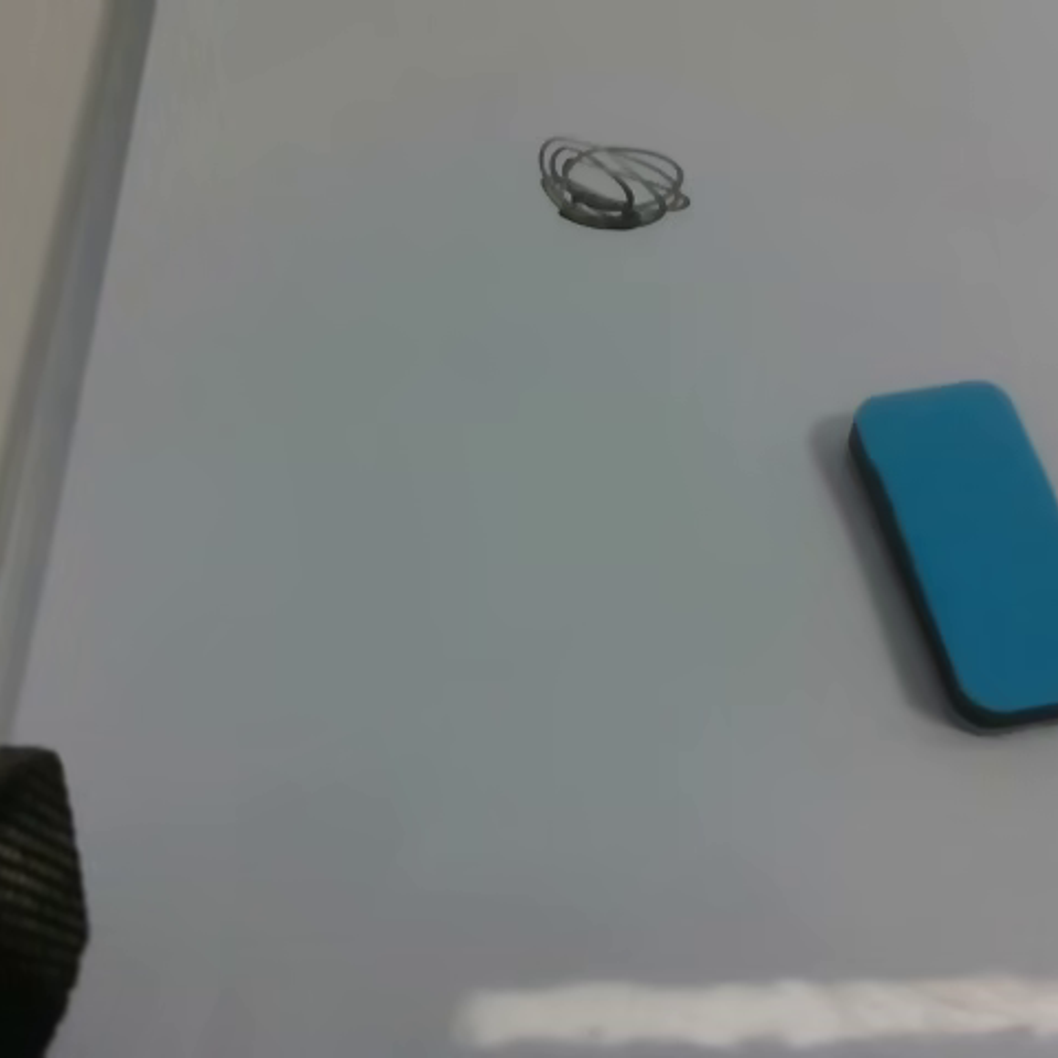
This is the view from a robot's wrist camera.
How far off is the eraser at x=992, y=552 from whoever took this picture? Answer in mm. Roughly 454 mm from the viewpoint.
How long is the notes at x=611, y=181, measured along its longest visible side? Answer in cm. Around 6.3 cm long.
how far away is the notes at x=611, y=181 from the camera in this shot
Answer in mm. Around 573 mm.
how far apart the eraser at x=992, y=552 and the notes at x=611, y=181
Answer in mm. 231 mm
